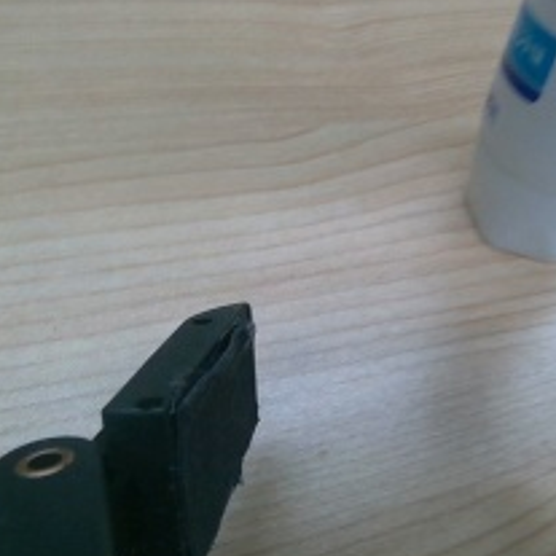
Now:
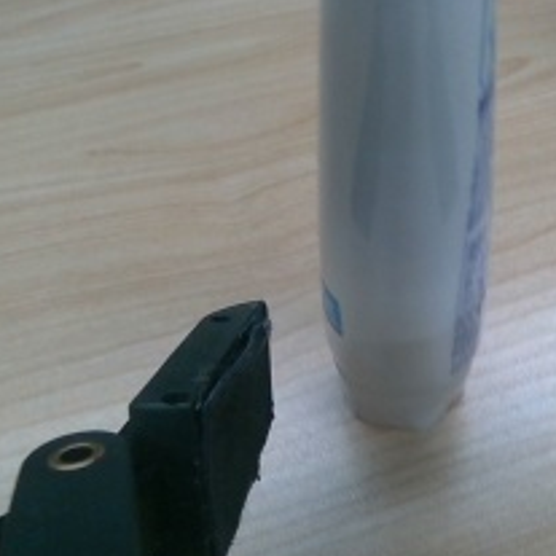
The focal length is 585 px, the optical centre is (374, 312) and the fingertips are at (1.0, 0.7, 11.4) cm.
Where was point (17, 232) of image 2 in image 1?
[97, 22]
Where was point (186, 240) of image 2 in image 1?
[289, 57]
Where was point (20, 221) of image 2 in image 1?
[100, 12]
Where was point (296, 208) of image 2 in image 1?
[408, 45]
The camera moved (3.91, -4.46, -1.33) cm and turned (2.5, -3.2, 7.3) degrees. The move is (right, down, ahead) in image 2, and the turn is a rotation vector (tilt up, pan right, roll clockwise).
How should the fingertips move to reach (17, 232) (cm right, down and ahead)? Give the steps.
Match in image 1: (97, 22)
Lens distortion: small
Corrected for the turn = (97, 22) rotated by (-2.5, 3.2, -7.3) degrees = (110, 94)
Parallax in y = 94 - 232 = -138 px
Pixels from centre = 94 - 312 = -218 px
Depth = (focal length × move down - pixels from centre × move ahead) / parallax = (585 × (-4.46) - (-218) × (-1.33)) / (-138) = (-2609.1 - 289.94) / (-138) = -2899.04 / (-138) = 21.0 cm
Right of the camera = (x - centre x) × depth / focal length = (17 - 374) × 21.0 / 585 = -12.8 cm
Down from the camera = (y - centre y) × depth / focal length = (232 - 312) × 21.0 / 585 = -2.9 cm
Offset = (right, down, depth) - fingertips = (-12.8, -2.9, 21.0) - (1.0, 0.7, 11.4) = (-13.8, -3.6, 9.6) cm
Would closing now pinch that exact spot? no
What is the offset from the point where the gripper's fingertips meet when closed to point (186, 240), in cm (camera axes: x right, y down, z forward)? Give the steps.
Match in image 1: (289, 57)
Lens distortion: small
Corrected for the turn = (289, 57) rotated by (-2.5, 3.2, -7.3) degrees = (294, 99)
Parallax in y = 99 - 240 = -141 px
Pixels from centre = 99 - 312 = -213 px
Depth = (focal length × move down - pixels from centre × move ahead) / parallax = (585 × (-4.46) - (-213) × (-1.33)) / (-141) = (-2609.1 - 283.29) / (-141) = -2892.39 / (-141) = 20.5 cm
Right of the camera = (x - centre x) × depth / focal length = (186 - 374) × 20.5 / 585 = -6.6 cm
Down from the camera = (y - centre y) × depth / focal length = (240 - 312) × 20.5 / 585 = -2.5 cm
Offset = (right, down, depth) - fingertips = (-6.6, -2.5, 20.5) - (1.0, 0.7, 11.4) = (-7.6, -3.2, 9.1) cm
Would closing now pinch that exact spot? no
